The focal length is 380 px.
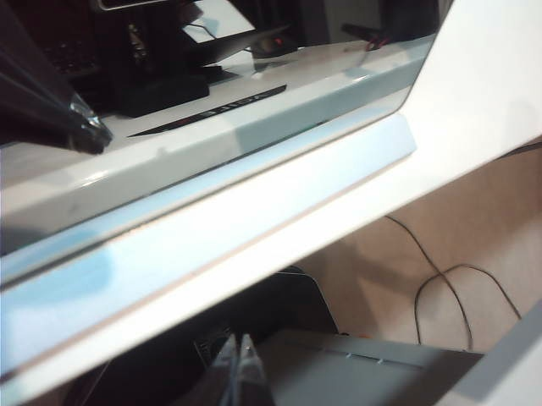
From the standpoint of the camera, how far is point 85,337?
118 millimetres

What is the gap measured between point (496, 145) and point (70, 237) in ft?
0.649

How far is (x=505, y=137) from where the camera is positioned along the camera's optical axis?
0.651 feet

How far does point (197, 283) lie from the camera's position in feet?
0.435

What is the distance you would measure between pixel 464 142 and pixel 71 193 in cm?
17.5

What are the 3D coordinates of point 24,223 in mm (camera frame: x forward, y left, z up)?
(138, 91, -7)

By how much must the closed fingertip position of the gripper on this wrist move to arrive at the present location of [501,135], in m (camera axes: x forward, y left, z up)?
(-0.021, -0.134, 0.120)

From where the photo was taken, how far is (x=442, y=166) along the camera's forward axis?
18.2cm

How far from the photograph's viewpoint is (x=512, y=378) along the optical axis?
198mm

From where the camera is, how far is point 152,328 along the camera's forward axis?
12.5cm

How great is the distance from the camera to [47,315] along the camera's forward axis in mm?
112

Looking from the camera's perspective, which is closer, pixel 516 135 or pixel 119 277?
pixel 119 277

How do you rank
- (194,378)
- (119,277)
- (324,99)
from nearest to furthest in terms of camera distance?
(119,277) → (324,99) → (194,378)

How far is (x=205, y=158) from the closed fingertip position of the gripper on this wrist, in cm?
12.0

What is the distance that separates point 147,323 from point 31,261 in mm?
43

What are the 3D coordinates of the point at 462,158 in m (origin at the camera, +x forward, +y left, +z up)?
(0.187, -0.090, 0.022)

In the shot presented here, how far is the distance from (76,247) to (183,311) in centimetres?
4.3

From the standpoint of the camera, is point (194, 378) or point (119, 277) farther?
point (194, 378)

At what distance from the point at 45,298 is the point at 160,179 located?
0.062 meters

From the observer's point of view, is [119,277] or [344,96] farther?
[344,96]

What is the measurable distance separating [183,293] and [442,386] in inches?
14.45

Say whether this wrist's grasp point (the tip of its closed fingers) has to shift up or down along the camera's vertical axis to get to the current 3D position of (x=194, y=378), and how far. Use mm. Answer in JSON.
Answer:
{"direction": "down", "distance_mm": 264}

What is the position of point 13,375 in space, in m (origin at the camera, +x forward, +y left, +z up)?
(0.110, 0.076, -0.049)

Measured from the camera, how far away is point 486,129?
193mm

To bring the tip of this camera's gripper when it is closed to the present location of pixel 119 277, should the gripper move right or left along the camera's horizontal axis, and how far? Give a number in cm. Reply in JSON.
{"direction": "left", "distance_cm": 3.1}

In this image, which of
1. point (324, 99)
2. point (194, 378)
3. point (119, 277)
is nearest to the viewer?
point (119, 277)

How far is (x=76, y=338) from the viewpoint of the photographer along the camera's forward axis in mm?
116
